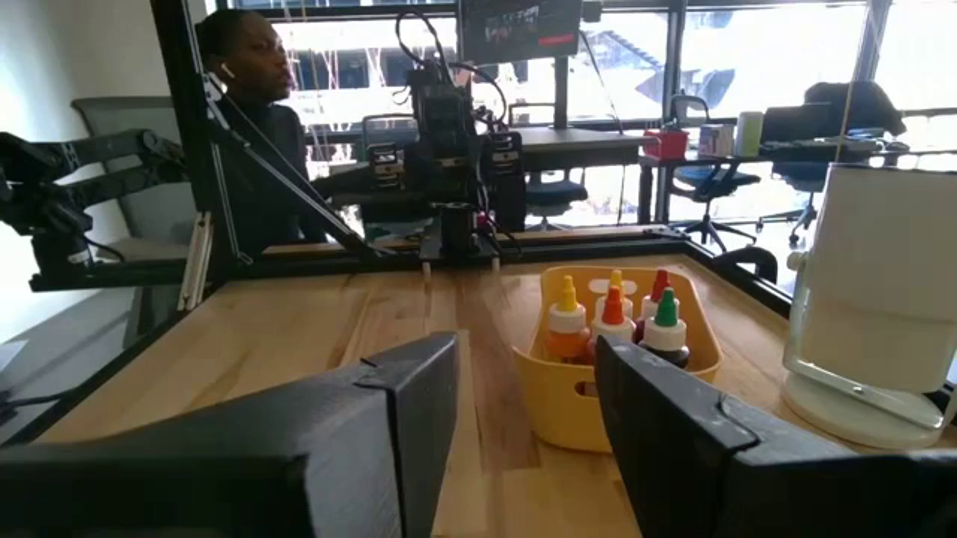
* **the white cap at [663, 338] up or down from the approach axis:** down
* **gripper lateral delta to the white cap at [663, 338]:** right 4 inches
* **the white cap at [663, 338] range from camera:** 13 inches
